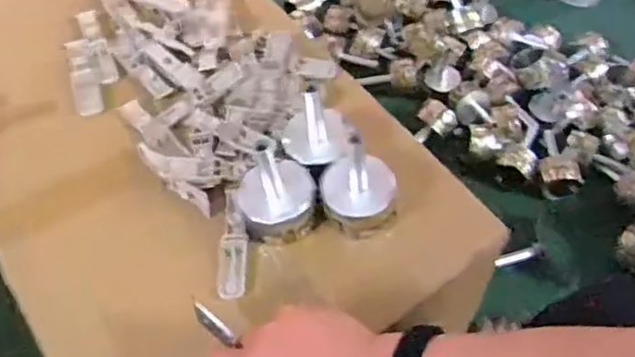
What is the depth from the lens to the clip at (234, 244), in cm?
55.3
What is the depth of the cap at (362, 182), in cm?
55.1
